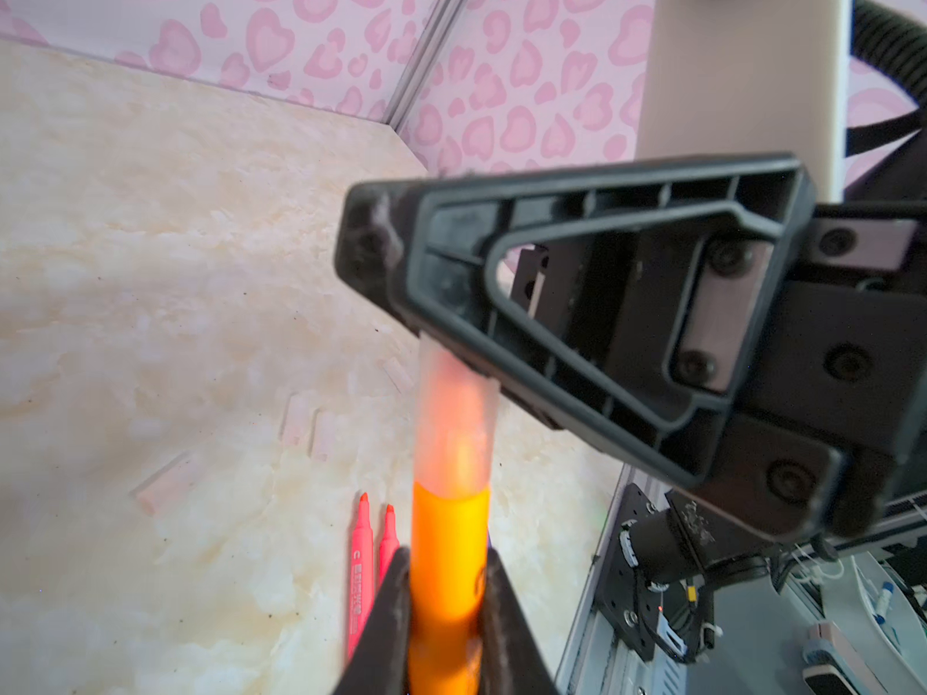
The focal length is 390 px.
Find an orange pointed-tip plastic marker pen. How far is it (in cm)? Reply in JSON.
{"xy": [458, 397], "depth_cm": 6.9}
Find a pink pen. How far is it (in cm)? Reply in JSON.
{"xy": [361, 560], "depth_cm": 26.7}
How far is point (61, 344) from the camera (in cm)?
24.6
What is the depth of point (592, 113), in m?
0.639
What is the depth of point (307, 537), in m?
0.266
